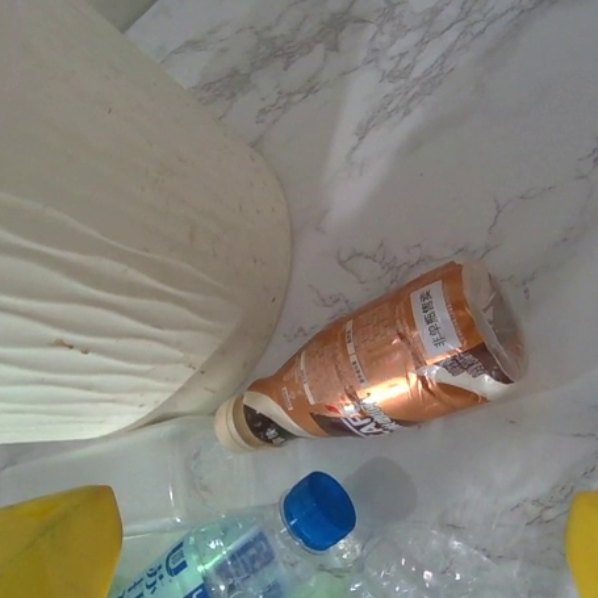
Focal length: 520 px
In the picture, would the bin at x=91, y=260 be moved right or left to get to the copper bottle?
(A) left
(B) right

B

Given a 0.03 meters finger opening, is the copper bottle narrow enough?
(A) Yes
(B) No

B

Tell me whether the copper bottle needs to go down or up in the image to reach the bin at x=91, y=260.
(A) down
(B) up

B

